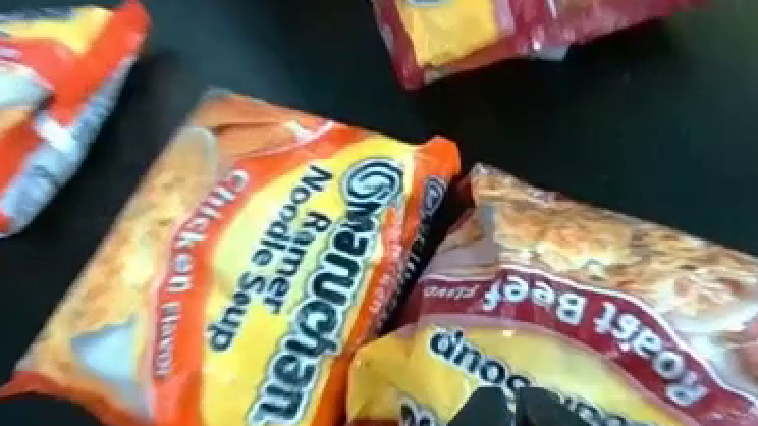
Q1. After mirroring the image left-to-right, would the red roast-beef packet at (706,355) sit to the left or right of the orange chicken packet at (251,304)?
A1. Left.

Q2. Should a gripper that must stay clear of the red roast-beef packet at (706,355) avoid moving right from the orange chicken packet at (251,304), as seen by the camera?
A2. Yes.

